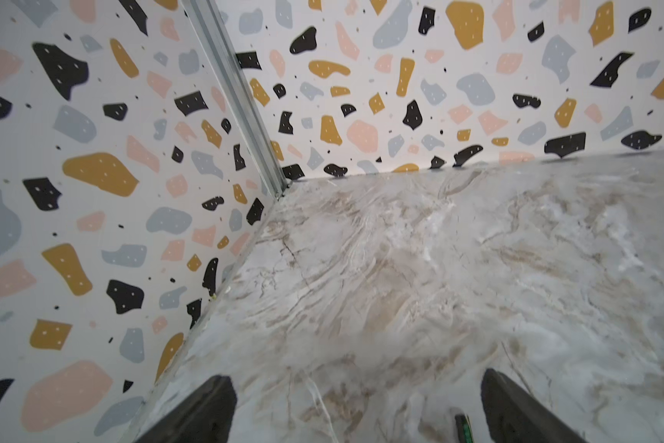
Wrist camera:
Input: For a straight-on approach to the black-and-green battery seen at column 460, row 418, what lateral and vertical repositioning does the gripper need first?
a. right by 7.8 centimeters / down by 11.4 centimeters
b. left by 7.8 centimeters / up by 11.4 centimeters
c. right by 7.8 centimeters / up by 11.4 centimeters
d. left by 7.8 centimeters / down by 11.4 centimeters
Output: a.
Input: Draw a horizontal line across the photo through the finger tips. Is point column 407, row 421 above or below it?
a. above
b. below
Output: b.
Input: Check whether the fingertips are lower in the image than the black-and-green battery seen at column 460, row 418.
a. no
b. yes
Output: a.
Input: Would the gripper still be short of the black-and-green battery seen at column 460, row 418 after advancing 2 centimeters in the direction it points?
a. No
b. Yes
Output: b.
